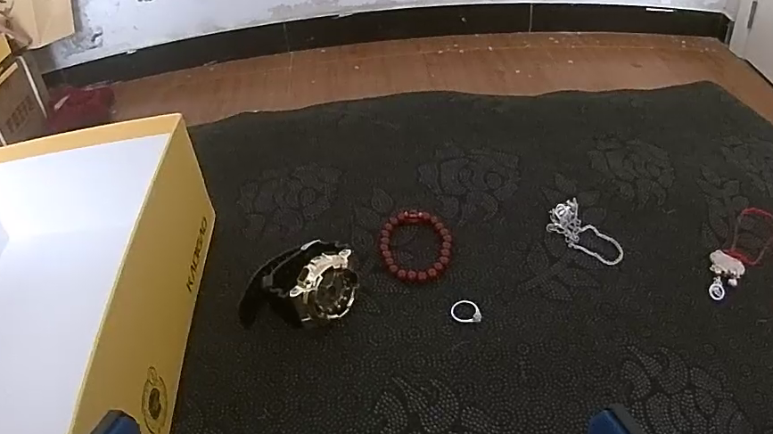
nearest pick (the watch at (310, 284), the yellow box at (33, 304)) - the watch
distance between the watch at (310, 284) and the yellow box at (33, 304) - 26.1 centimetres
